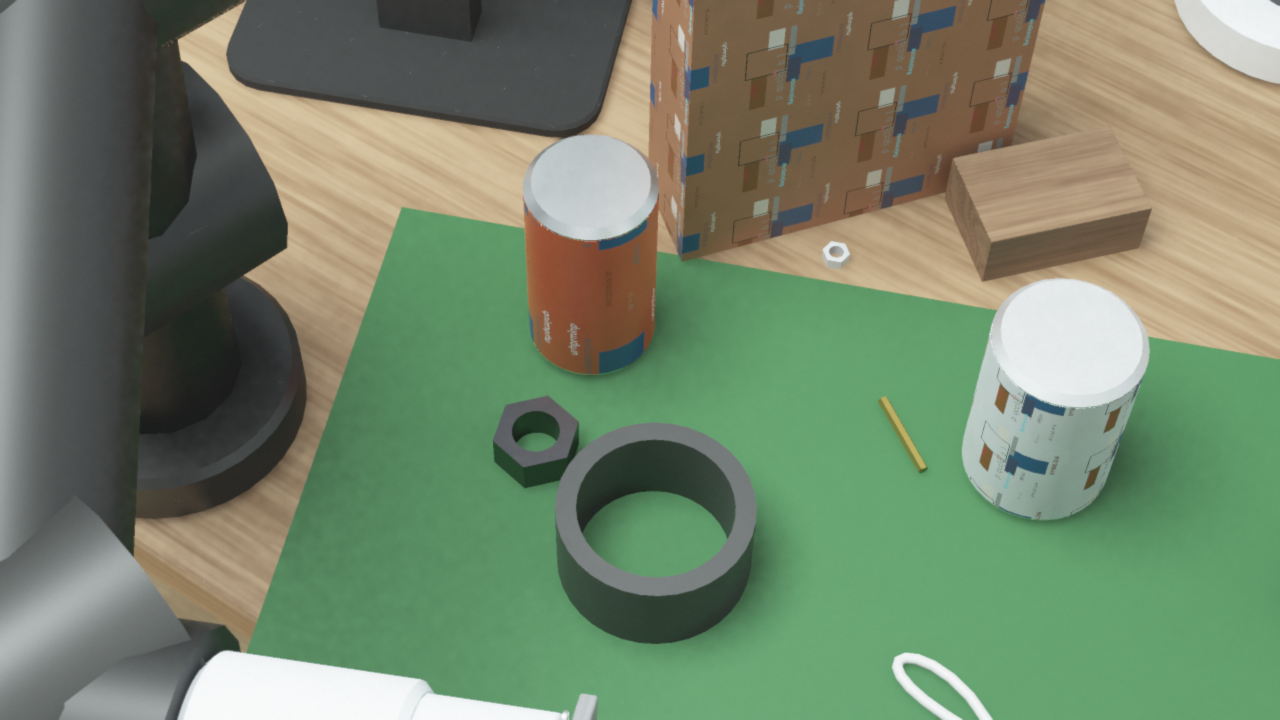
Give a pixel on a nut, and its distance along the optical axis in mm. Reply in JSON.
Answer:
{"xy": [837, 250], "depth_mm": 1178}

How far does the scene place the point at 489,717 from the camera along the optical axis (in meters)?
0.68

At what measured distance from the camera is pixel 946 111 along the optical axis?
1.14m

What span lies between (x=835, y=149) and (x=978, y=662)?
0.920ft

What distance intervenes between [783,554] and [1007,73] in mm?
282

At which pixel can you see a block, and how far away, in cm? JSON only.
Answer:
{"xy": [1046, 203], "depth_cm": 115.7}

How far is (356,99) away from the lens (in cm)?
122.9

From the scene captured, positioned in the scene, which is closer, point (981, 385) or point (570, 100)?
point (981, 385)

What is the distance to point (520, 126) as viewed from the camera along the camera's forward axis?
4.001 feet

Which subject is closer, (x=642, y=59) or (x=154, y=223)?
(x=154, y=223)

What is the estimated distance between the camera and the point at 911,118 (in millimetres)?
1139

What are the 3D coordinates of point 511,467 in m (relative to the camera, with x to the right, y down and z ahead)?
(-0.064, 0.054, 1.087)

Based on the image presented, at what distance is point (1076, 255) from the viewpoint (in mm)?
1174

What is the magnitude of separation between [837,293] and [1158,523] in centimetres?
20.9

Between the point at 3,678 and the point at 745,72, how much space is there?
523 mm

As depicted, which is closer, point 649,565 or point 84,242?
point 84,242

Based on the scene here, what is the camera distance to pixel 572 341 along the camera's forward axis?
1.10m

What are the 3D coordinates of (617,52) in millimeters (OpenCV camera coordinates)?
(-13, -178, 1259)

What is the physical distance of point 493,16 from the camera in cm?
126.4
